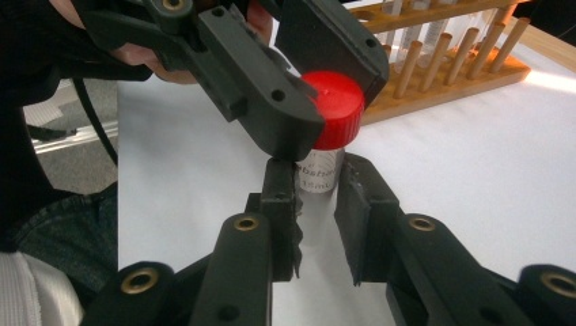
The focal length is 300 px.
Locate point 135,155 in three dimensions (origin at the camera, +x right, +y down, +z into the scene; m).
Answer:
(-0.141, -0.006, 0.272)

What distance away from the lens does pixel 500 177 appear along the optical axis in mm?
245

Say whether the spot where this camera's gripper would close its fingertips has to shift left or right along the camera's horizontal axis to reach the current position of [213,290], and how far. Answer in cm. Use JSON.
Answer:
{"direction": "left", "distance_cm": 2.2}

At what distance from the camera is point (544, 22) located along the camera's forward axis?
45.44 inches

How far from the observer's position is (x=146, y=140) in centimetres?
28.4

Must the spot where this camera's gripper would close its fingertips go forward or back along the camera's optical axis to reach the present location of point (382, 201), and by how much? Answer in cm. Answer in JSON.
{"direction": "back", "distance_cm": 3.9}

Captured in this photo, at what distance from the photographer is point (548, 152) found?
0.26m

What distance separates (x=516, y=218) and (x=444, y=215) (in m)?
0.05

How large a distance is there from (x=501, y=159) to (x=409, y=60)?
11.9 centimetres

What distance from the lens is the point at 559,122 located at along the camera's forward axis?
28.5 centimetres

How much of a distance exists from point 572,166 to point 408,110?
0.465 ft

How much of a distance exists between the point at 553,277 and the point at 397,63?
29.3 centimetres

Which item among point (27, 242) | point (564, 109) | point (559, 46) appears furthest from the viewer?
point (559, 46)

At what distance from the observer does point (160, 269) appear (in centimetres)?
5.9

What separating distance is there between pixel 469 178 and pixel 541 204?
52 mm

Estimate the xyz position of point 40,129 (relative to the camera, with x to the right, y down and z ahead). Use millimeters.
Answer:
(-987, -131, 1169)

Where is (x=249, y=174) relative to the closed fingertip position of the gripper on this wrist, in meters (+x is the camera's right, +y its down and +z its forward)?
(-0.041, 0.004, 0.141)

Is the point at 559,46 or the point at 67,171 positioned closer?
the point at 559,46

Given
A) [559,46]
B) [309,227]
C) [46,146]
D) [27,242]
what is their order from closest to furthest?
[309,227]
[27,242]
[559,46]
[46,146]

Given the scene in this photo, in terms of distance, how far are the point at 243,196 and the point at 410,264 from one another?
7.43 inches

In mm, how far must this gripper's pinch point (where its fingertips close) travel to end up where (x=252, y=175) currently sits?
146

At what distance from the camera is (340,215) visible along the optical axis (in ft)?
0.32

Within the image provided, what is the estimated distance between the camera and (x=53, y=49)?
0.667ft

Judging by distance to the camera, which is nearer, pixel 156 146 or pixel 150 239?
pixel 150 239

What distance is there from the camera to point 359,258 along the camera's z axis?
8.0cm

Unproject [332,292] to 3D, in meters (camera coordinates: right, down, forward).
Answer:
(0.029, 0.084, 0.190)

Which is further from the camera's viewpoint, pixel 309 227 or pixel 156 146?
pixel 156 146
